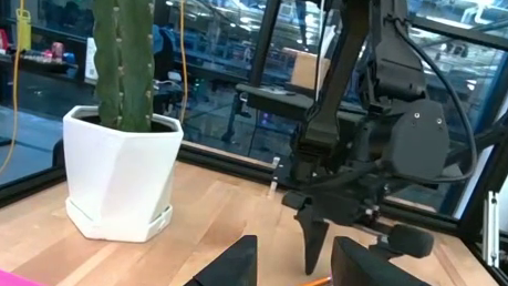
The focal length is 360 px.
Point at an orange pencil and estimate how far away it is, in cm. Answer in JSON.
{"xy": [321, 283], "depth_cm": 45.2}
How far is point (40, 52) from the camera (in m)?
2.276
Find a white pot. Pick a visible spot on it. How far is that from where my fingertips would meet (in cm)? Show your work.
Where the fingertips would meet: at (298, 255), depth: about 11.0 cm
White pot: at (120, 162), depth: about 38.6 cm
Forward = object depth - fingertip depth = 38.6 - 11.0 = 27.6 cm
Right of the fingertips: about -16.6 cm
Down from the fingertips: about -5.1 cm
Straight-line distance = sqrt(forward^2 + right^2 + down^2) = sqrt(27.6^2 + (-16.6)^2 + (-5.1)^2) = 32.6 cm
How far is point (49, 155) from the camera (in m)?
3.036
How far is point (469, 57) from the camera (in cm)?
324.6
